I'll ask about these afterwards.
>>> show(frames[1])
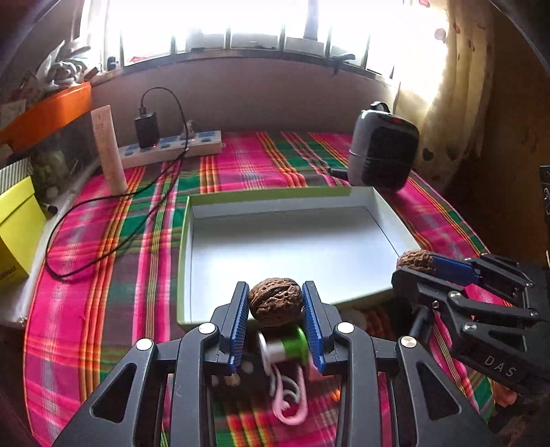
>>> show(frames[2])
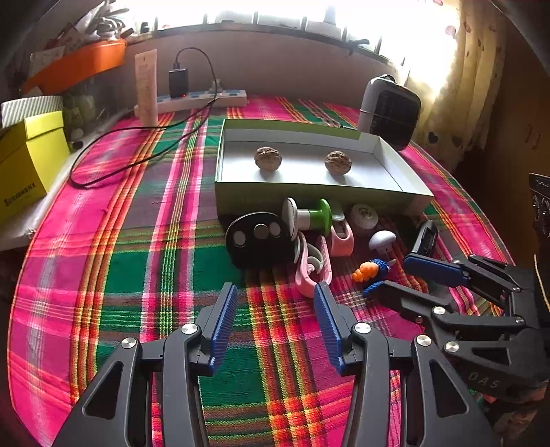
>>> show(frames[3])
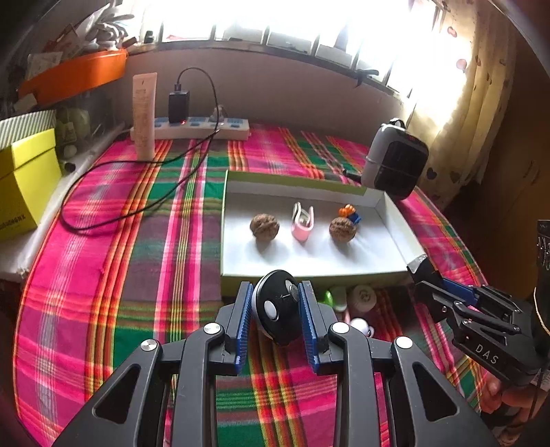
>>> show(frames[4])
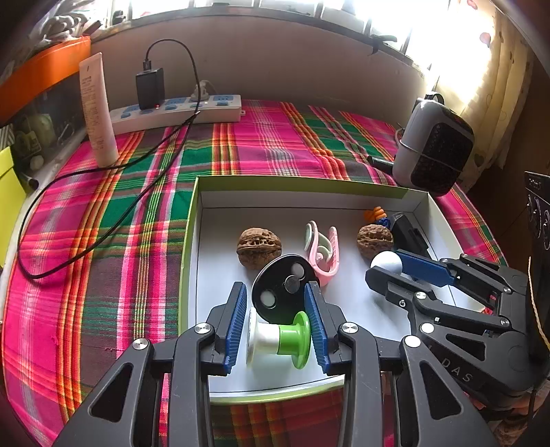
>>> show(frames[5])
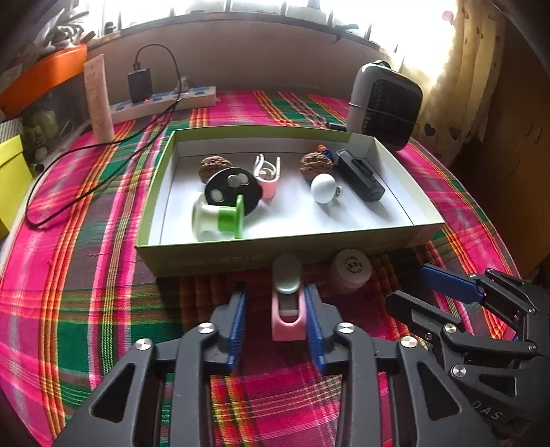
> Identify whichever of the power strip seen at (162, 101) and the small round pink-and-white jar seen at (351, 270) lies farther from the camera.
power strip
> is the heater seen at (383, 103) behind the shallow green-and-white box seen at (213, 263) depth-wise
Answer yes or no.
yes
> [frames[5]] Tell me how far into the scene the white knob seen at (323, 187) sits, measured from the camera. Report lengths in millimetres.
172
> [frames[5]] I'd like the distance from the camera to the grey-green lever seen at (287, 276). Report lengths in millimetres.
118
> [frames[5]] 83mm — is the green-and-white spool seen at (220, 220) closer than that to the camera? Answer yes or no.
no
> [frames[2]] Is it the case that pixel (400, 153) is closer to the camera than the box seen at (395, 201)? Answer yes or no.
no
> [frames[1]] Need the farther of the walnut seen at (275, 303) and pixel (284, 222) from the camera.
pixel (284, 222)
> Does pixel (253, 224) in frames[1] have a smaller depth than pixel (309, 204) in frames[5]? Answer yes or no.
no
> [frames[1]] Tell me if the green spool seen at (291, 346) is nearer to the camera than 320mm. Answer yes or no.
yes
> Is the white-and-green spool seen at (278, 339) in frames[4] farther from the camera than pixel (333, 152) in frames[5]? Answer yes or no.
no
